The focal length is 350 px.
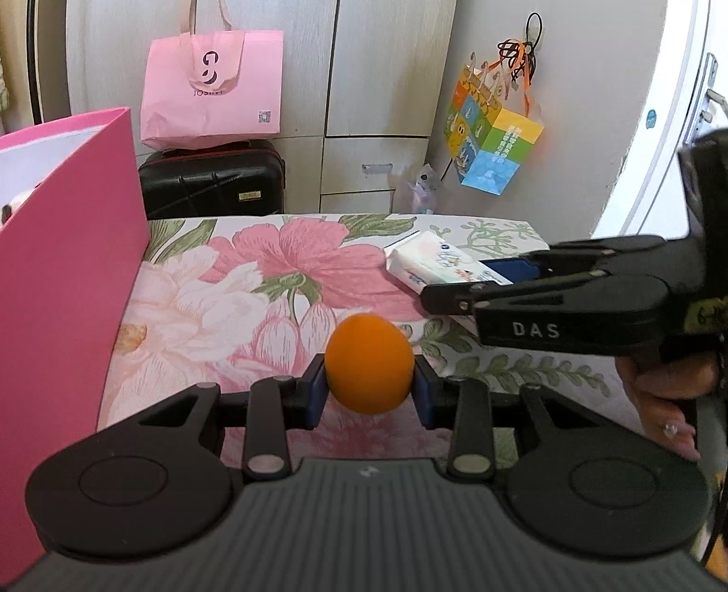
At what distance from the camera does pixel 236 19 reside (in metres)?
0.59

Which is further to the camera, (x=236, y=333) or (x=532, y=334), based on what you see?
(x=236, y=333)

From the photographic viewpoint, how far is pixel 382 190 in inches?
43.39

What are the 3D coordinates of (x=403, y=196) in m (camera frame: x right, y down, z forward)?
(0.124, -0.310, 1.056)

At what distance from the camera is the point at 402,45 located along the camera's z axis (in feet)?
2.54

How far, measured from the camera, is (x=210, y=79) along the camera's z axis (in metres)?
0.59

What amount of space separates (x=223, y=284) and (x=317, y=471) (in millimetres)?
190

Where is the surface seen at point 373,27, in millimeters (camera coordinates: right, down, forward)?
(23, -694, 715)

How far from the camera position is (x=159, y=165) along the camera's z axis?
24.81 inches

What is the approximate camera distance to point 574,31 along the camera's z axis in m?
0.43

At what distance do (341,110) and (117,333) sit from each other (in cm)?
87.0

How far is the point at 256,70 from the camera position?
2.011ft

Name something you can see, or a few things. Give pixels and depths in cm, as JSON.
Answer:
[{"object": "orange egg-shaped sponge", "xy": [370, 365], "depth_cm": 12.1}]

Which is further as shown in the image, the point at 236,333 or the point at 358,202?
the point at 358,202

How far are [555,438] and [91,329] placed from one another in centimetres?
20.0

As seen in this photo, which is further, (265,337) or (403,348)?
(265,337)

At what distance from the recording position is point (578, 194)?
0.54 meters

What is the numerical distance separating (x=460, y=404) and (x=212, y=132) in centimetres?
74.5
